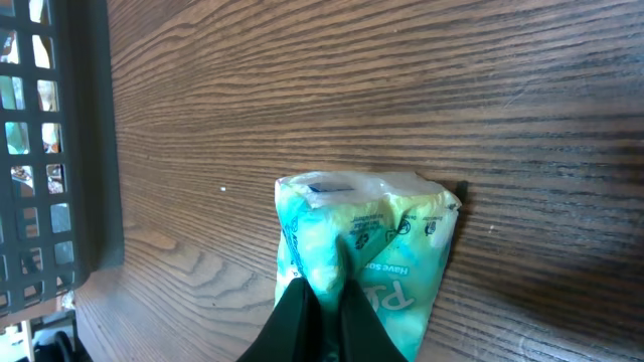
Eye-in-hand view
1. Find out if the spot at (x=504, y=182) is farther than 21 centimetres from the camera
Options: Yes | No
No
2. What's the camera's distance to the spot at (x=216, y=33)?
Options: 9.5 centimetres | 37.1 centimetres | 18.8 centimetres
18.8 centimetres
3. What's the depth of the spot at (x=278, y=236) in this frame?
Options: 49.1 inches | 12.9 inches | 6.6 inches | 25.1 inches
6.6 inches
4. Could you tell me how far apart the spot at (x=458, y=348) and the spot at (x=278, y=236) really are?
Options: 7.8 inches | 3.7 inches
3.7 inches
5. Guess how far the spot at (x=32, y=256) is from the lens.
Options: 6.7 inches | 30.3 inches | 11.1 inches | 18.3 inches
11.1 inches
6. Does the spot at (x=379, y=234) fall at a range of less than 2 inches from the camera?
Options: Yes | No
No
